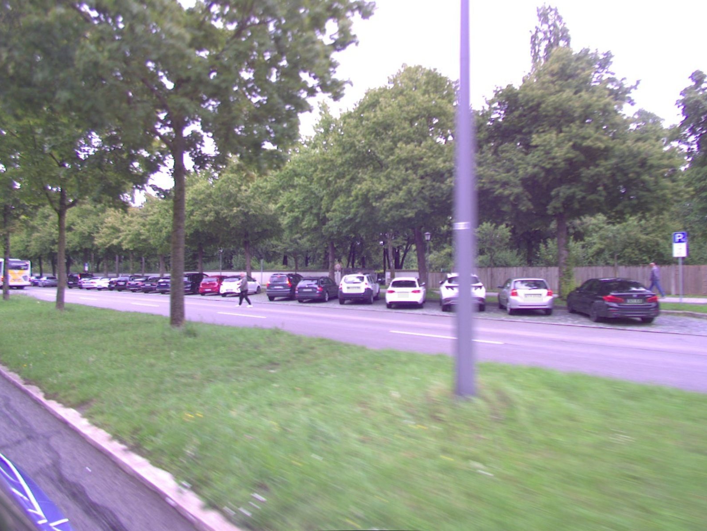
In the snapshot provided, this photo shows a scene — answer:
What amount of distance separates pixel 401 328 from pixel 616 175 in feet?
38.2

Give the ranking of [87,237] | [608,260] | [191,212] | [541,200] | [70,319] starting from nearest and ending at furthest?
[70,319], [541,200], [608,260], [191,212], [87,237]

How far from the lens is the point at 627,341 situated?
986 cm

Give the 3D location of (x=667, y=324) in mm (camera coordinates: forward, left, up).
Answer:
(13667, -10034, -1834)

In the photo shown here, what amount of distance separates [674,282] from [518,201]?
1510 centimetres

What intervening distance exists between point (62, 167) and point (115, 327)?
211 inches

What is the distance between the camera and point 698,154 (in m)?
29.5

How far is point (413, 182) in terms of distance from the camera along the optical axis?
66.6 ft

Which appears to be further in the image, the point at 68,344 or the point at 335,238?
the point at 335,238

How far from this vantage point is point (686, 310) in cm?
1611

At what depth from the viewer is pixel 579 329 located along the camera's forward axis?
12640 mm

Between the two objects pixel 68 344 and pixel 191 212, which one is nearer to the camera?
pixel 68 344

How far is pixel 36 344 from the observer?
8018mm

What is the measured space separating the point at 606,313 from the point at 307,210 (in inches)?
726

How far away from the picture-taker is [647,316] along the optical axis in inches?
545

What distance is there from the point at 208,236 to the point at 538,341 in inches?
1429

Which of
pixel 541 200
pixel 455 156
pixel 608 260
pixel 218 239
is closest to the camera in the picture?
pixel 455 156

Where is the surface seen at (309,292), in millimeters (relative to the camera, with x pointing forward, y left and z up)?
(24943, 2425, -1480)

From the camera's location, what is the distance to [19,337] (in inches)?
358

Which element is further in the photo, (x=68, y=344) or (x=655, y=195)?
(x=655, y=195)

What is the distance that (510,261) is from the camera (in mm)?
33694

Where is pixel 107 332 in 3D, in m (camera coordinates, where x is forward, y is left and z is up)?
(9.72, 5.28, -1.39)

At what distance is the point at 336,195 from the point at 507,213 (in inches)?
403
